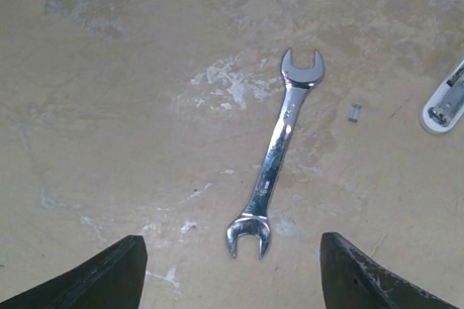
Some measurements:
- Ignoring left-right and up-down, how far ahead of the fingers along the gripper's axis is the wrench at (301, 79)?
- Still 20.4 cm.
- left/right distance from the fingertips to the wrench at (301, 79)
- 4.4 cm right.
